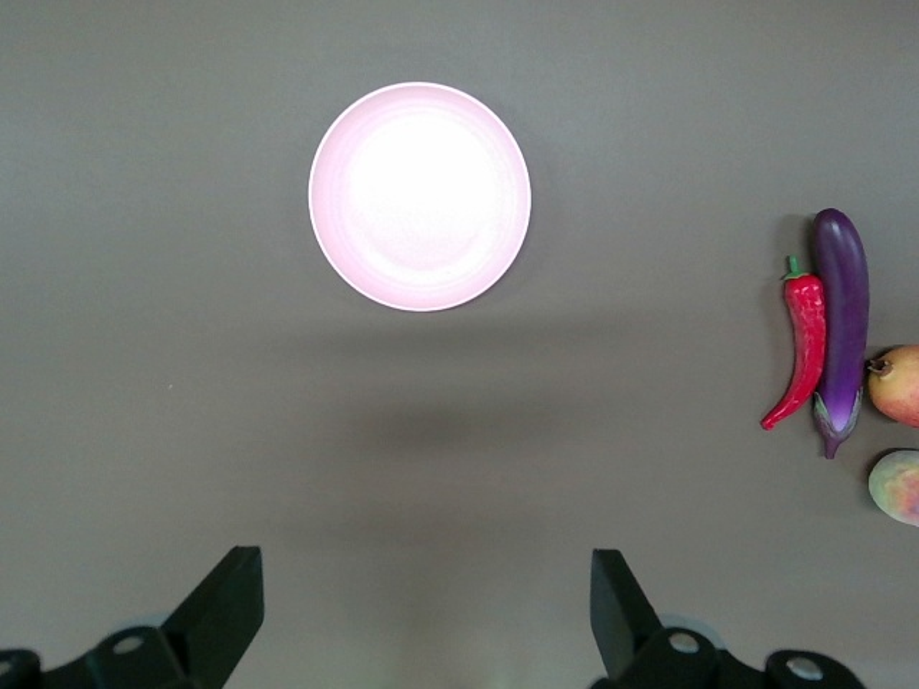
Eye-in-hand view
Q: How big is the sideways gap from the hand to the pink plate near 420,180, and which way?
(A) left 30 millimetres
(B) right 30 millimetres
A: (A) left 30 millimetres
Q: What distance along the pointing axis separates the jaws from the pink plate near 420,180?
(A) 614 millimetres
(B) 356 millimetres
(C) 206 millimetres
(D) 1058 millimetres
A: (B) 356 millimetres
